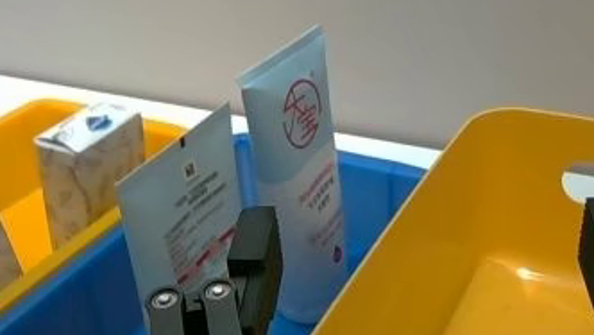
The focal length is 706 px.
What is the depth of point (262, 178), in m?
0.38
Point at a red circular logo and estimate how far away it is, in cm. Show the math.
Position in the image: (301, 112)
Edges: (302, 79), (302, 148)
Size in pixels = 148 − 79 = 69 px
True size ≈ 3.7 cm
Depth = focal length × true size / size in pixels = 706 × 3.7 / 69 = 37.9 cm
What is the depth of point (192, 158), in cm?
28.9
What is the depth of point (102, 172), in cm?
45.3
